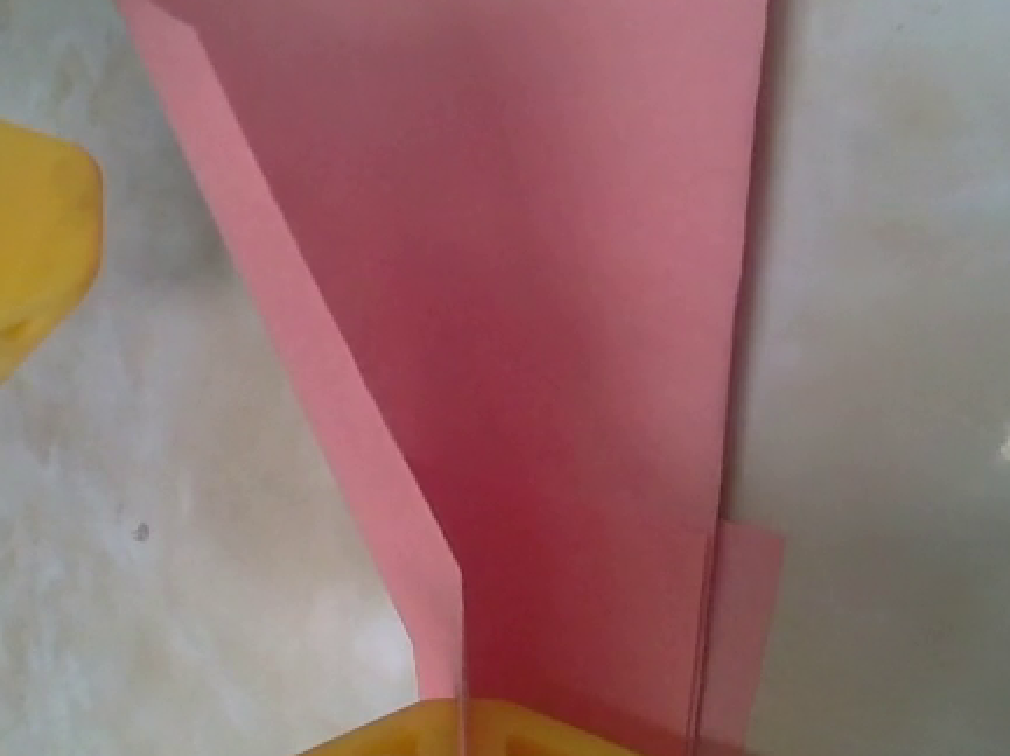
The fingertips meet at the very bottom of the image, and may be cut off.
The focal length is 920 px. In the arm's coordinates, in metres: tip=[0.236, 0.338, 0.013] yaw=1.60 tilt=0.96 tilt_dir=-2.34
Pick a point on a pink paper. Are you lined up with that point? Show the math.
Pink paper: at (453, 61)
Where the gripper would land, going straight down: (511, 737)
Gap right in the picture ~ -0.005 m
Gap up in the picture ~ 0.078 m
Picture right, in the arm's axes = (cos(yaw), sin(yaw)) = (cos(1.60), sin(1.60)) = (-0.029, 1.000)
Picture up, in the arm's axes = (-sin(yaw), cos(yaw)) = (-1.000, -0.029)
Move = gap right * picture right + gap up * picture up = -0.005 * (-0.029, 1.000) + 0.078 * (-1.000, -0.029) = (-0.078, -0.007) m
Target = tip + move = (0.236, 0.338) + (-0.078, -0.007) = (0.158, 0.331) m
Length of the move = sqrt((-0.078)**2 + (-0.007)**2) = 0.078 m
Lined up (within 0.02 m)? 0.078 >= 0.02, so no
